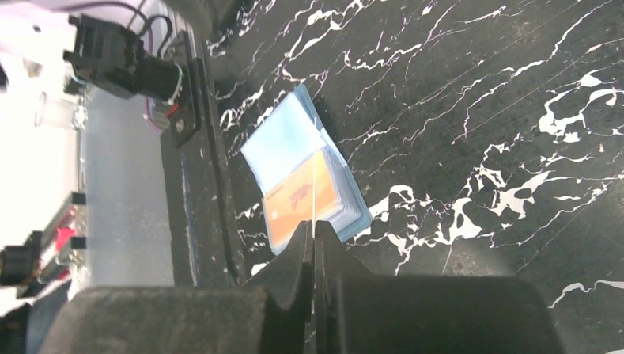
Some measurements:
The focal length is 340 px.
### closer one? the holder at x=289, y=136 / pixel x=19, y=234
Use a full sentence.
Of pixel x=19, y=234 and the holder at x=289, y=136, the one nearer the lens is the holder at x=289, y=136.

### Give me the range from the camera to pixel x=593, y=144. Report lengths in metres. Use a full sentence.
In camera coordinates, pixel x=593, y=144 has a depth of 0.190 metres.

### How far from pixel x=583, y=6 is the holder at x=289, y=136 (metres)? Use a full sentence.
distance from the holder at x=289, y=136 to pixel x=583, y=6 is roughly 0.236 metres

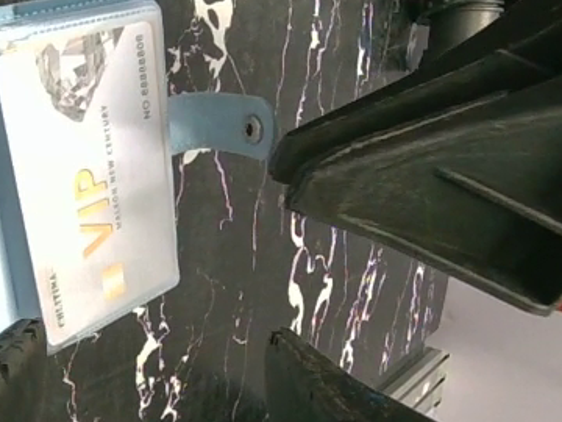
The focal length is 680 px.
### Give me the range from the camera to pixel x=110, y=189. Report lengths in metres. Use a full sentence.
In camera coordinates, pixel x=110, y=189 has a depth of 0.198 metres.

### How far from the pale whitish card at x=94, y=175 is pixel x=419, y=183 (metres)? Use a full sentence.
distance from pixel x=419, y=183 to the pale whitish card at x=94, y=175 is roughly 0.089 metres

